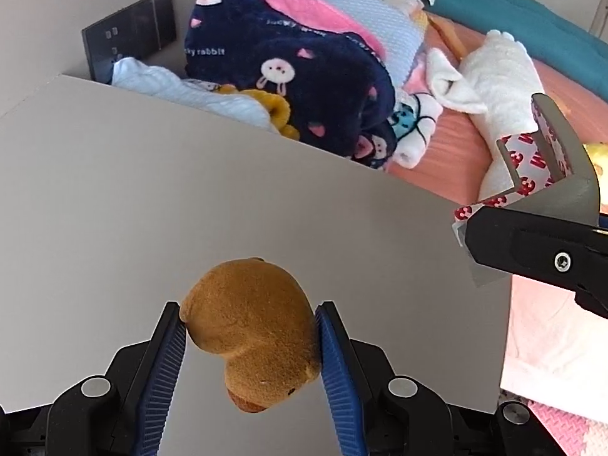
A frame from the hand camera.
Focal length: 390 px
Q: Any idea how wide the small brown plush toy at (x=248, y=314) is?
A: ~30 millimetres
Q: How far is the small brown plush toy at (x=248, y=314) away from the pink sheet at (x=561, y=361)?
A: ~978 millimetres
